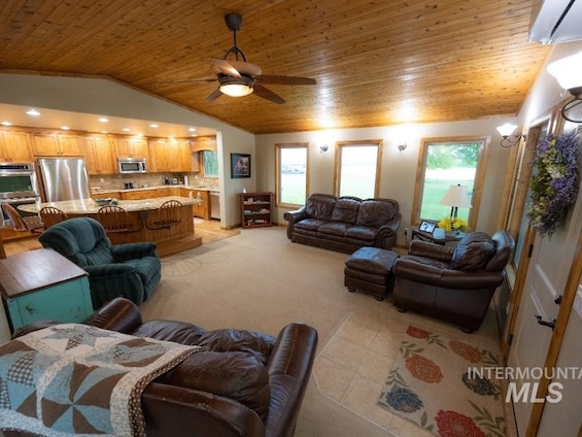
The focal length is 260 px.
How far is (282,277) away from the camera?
12.8ft

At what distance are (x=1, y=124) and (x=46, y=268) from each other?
488cm

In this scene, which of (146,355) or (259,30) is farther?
(259,30)

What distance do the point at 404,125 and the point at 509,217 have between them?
2443 millimetres

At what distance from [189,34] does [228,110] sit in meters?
2.63

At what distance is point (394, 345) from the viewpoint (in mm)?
2516

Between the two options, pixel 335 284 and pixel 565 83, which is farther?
pixel 335 284

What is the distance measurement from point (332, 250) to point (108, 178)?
6169 mm

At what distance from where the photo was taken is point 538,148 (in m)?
1.86

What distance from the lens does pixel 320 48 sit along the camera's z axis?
2.97 metres

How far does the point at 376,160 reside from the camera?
5.53 metres

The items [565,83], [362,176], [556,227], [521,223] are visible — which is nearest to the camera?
[565,83]

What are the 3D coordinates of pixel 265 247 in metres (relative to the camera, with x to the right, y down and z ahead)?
(-0.54, 0.60, 5.25)

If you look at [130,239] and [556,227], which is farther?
[130,239]

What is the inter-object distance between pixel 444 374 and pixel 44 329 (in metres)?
2.70

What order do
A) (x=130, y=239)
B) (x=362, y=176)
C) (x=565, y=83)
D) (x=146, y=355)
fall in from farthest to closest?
(x=362, y=176), (x=130, y=239), (x=565, y=83), (x=146, y=355)

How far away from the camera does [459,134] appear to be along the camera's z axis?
459 centimetres

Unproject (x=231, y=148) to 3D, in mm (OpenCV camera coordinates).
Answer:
(-1506, -1732, 6401)

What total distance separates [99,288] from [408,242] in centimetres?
517

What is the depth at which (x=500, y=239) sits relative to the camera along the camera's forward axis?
2.74 meters

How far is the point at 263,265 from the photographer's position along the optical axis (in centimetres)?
434

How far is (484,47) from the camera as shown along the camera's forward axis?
2697mm

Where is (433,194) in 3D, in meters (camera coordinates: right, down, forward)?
(2.67, -0.46, 5.04)
